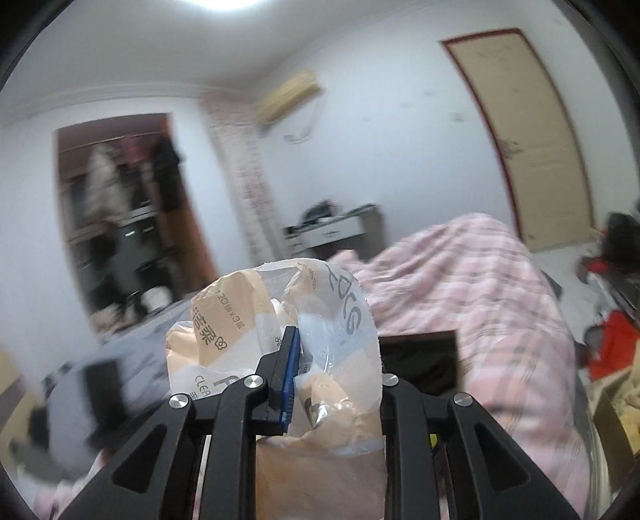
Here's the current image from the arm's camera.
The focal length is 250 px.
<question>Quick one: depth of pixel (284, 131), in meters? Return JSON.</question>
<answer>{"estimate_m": 2.319}</answer>
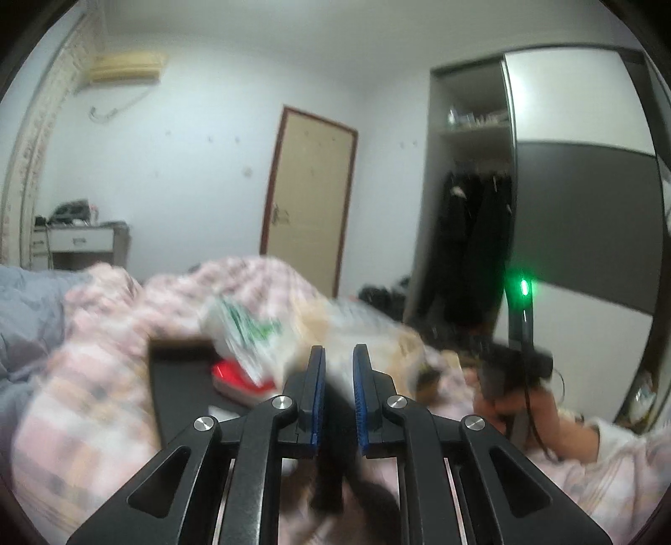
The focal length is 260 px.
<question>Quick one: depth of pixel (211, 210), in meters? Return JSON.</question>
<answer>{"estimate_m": 1.931}</answer>
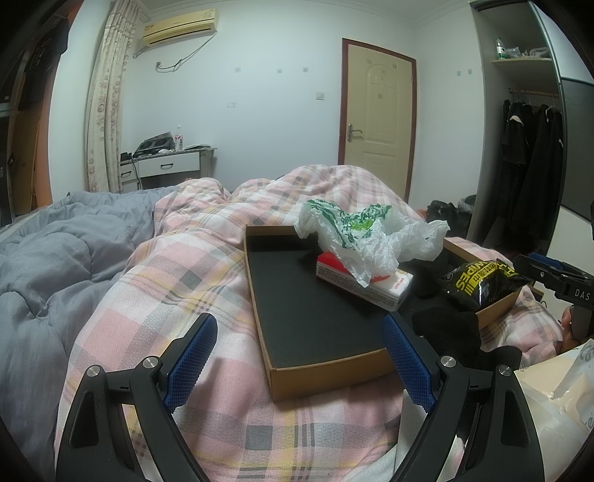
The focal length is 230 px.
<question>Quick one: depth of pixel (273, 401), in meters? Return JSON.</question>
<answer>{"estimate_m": 0.110}</answer>
